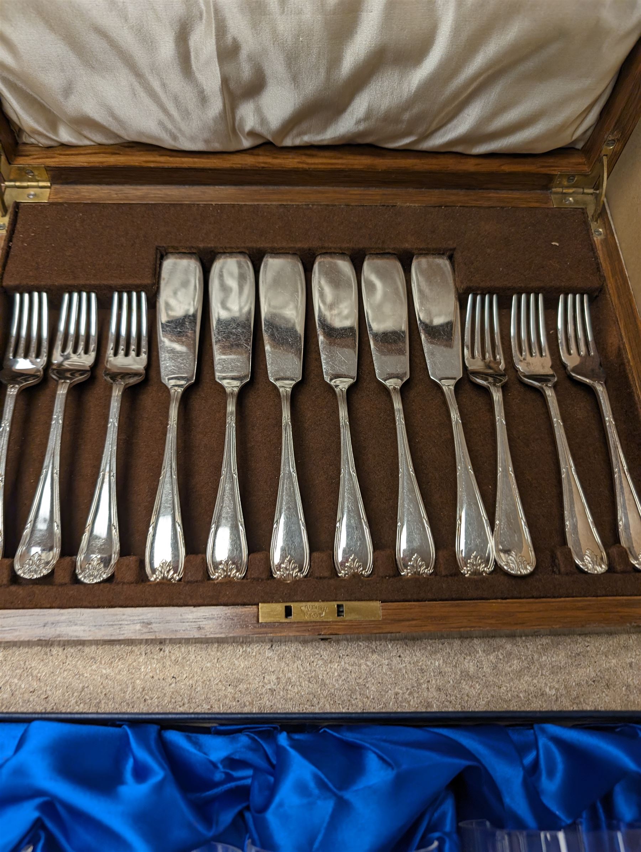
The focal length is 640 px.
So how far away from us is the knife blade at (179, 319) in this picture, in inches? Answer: I'd estimate 17.1 inches.
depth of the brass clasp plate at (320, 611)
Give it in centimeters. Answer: Approximately 35.5 centimeters.
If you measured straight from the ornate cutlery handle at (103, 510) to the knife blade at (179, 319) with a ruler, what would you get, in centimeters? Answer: I'd say 13.9 centimeters.
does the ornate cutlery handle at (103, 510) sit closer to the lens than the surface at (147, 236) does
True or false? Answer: True
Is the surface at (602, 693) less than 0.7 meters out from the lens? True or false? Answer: True
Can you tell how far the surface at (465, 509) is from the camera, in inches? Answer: Around 15.1 inches.
